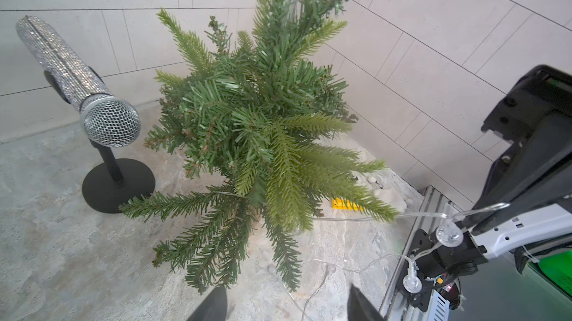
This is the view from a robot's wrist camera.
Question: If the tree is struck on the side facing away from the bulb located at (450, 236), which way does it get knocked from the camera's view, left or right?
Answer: right

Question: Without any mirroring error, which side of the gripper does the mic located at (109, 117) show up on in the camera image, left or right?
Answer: left

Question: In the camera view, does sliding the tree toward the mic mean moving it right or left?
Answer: left

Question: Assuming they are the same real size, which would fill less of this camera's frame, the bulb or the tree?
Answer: the bulb

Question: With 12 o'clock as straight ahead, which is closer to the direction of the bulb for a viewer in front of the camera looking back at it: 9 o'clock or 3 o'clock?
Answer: 9 o'clock

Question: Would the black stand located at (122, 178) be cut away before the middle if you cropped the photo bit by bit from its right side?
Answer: no

